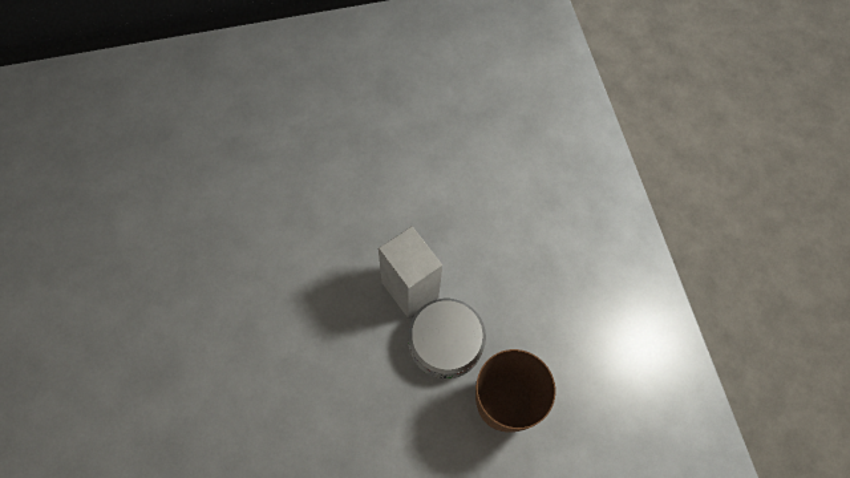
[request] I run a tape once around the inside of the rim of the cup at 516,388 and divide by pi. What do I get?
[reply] 2.9 inches
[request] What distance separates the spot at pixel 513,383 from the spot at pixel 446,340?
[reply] 3.6 inches
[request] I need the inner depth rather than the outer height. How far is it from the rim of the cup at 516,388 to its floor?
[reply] 3.5 inches
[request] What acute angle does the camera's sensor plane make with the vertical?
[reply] 68°
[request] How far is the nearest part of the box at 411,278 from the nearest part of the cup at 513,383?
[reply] 4.0 inches
